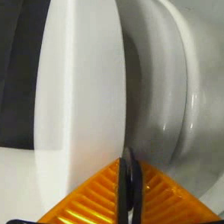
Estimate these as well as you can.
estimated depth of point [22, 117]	48.1 inches.
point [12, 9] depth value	36.4 inches.
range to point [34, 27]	39.6 inches.
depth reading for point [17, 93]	45.0 inches.
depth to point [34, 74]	44.2 inches.
